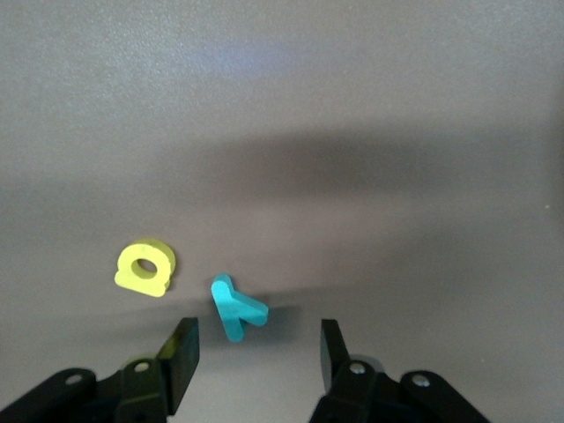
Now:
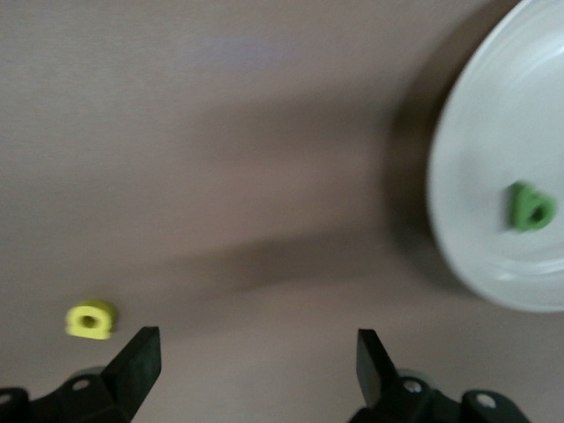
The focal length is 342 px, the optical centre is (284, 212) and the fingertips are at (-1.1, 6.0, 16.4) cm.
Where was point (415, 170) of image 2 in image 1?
out of view
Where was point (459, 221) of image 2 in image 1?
out of view
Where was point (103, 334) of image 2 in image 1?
[159, 289]
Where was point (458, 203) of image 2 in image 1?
out of view
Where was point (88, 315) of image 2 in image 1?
[145, 258]
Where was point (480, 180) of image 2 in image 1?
out of view
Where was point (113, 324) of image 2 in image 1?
[171, 278]
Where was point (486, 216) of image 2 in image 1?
out of view
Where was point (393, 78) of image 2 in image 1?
out of view
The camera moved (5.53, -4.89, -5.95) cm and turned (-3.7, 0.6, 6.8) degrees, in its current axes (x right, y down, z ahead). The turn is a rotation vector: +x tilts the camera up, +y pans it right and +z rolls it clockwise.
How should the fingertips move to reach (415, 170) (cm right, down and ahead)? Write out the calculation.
Match in image 1: out of view, so can't triangulate
Depth ≈ 20.5 cm
Right of the camera = (x − centre x) × depth / focal length = (415 − 284) × 20.5 / 342 = 7.9 cm
Down from the camera = (y − centre y) × depth / focal length = (170 − 212) × 20.5 / 342 = -2.5 cm
Offset = (right, down, depth) − fingertips = (7.9, -2.5, 20.5) − (-1.1, 6.0, 16.4) = (9.0, -8.5, 4.1) cm
If I closed now, would that point be between the fingertips? no
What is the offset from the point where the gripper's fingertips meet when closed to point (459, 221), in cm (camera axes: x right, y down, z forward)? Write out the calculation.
Match in image 1: out of view, so can't triangulate
Depth ≈ 20.8 cm
Right of the camera ≈ 10.8 cm
Down from the camera ≈ 0.5 cm
Offset = (right, down, depth) − fingertips = (10.8, 0.5, 20.8) − (-1.1, 6.0, 16.4) = (11.9, -5.5, 4.4) cm
If I closed now, would that point be between the fingertips? no
